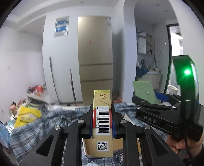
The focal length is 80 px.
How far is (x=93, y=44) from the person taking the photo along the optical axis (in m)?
1.027

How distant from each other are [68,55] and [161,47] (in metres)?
2.318

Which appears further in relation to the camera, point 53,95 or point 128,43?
point 53,95

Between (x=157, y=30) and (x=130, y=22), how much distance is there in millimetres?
1149

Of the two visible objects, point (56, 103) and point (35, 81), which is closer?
point (56, 103)

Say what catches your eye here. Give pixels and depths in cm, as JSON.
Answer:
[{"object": "cardboard box", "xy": [118, 144], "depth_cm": 25.7}]

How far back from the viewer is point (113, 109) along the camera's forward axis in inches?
4.05

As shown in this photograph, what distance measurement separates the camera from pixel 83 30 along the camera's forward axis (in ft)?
3.007

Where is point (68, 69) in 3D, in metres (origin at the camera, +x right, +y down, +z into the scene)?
(-0.705, -0.358, 1.540)

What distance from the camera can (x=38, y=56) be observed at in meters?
2.217

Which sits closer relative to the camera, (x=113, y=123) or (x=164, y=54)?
(x=113, y=123)

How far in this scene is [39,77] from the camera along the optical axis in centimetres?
245.4

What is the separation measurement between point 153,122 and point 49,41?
6.486 feet

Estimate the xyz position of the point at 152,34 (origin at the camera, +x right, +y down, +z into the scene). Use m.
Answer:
(1.444, -1.468, 1.526)

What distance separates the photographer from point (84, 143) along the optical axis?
23.7 centimetres

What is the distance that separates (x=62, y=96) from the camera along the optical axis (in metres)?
1.712

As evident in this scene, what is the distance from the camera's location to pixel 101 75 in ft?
3.964

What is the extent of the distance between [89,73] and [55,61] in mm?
915
